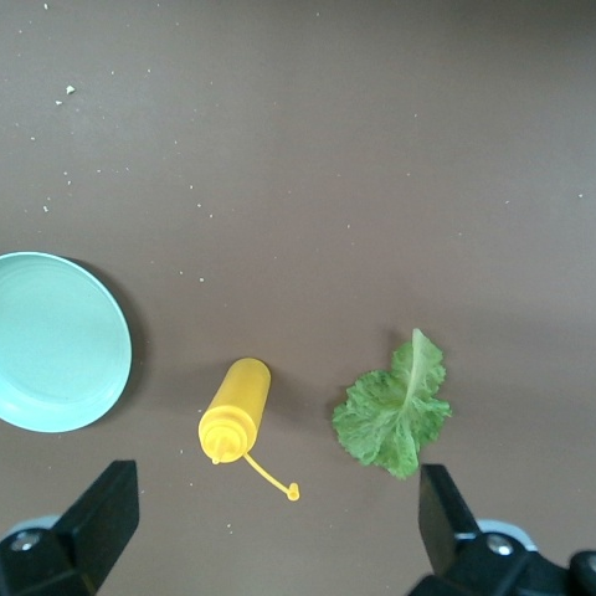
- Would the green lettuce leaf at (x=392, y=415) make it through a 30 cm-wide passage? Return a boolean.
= true
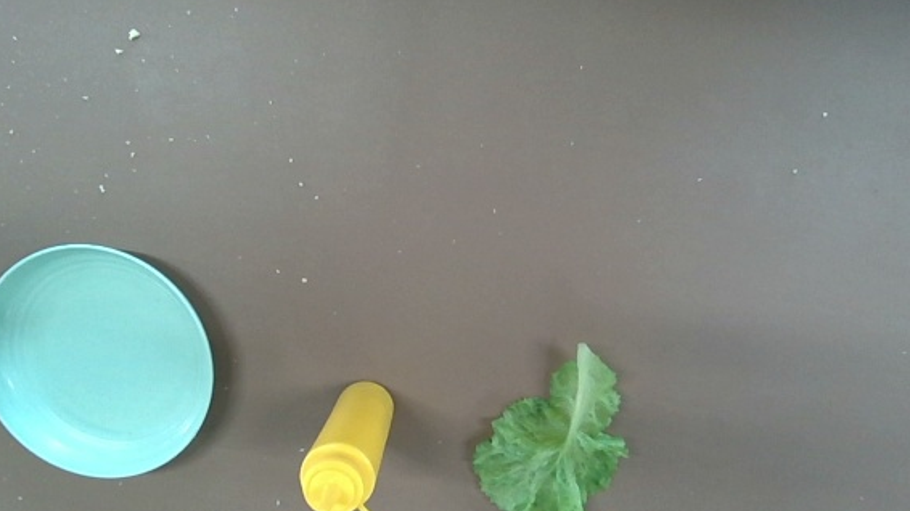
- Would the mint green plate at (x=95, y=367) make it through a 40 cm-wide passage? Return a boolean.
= true
